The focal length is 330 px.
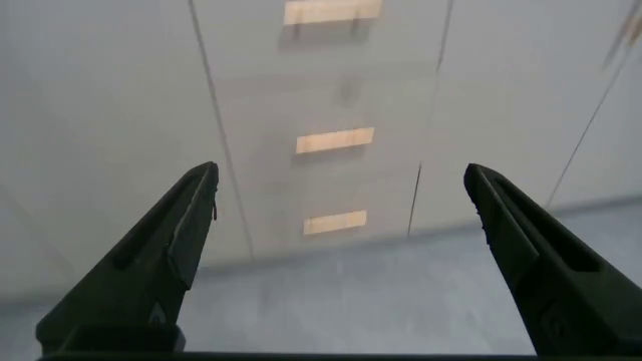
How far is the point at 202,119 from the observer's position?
0.58m

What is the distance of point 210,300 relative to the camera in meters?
0.80

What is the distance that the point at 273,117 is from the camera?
0.61 meters

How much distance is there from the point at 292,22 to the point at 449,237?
0.71 metres

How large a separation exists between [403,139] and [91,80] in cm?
57.1

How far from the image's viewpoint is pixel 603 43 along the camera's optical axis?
0.65 metres

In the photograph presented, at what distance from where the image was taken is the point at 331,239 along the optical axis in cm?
87.1

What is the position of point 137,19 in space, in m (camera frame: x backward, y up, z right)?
(-0.469, 0.229, -0.261)

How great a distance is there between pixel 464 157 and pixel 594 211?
564 mm

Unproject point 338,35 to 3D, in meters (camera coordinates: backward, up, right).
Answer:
(-0.538, 0.235, 0.031)

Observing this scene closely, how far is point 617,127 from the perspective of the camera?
802 mm

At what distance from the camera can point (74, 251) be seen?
0.72m

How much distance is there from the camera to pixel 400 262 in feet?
2.83

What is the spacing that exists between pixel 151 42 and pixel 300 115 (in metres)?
0.26

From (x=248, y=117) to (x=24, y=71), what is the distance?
0.33m

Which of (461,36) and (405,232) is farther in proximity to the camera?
(405,232)

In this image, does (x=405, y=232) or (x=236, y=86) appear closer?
(x=236, y=86)

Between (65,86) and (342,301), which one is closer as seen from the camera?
(65,86)

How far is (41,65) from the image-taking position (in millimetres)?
482

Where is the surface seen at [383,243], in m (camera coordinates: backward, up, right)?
(-0.913, -0.181, 0.179)

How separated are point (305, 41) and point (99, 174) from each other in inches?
17.90
